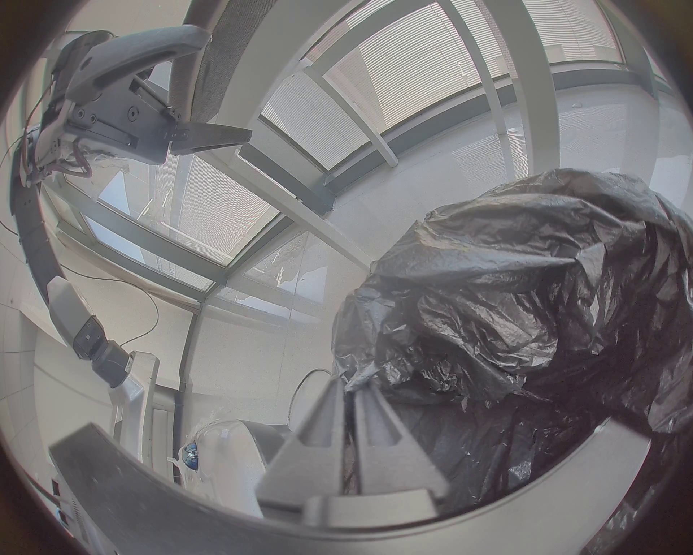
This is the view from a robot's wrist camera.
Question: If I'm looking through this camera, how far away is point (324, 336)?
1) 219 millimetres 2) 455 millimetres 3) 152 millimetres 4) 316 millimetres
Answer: 2

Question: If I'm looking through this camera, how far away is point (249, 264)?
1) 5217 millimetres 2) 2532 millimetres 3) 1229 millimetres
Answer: 3

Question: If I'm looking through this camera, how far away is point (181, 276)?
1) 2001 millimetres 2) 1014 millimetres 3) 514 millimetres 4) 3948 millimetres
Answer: 1

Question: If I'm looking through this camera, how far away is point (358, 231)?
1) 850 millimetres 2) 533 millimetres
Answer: 2

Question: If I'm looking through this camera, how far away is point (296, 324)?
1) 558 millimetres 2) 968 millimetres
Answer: 1

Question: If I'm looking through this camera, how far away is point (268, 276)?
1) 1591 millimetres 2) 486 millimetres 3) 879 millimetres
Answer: 3

